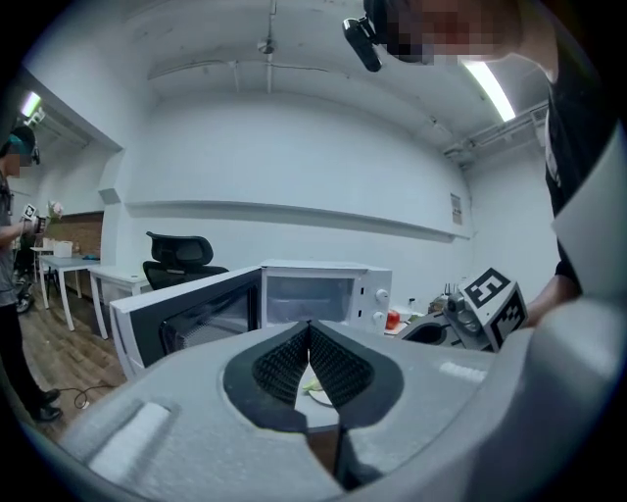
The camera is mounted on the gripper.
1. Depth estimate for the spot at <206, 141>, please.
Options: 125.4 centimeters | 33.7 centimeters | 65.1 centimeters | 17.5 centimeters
125.4 centimeters
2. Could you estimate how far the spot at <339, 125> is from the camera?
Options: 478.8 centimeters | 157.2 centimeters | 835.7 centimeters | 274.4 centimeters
157.2 centimeters
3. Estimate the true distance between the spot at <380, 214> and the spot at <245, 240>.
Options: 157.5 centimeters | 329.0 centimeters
157.5 centimeters
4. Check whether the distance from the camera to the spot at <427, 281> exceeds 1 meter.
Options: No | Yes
Yes
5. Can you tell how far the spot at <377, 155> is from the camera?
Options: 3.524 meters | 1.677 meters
1.677 meters
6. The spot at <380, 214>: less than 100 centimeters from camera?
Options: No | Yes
No
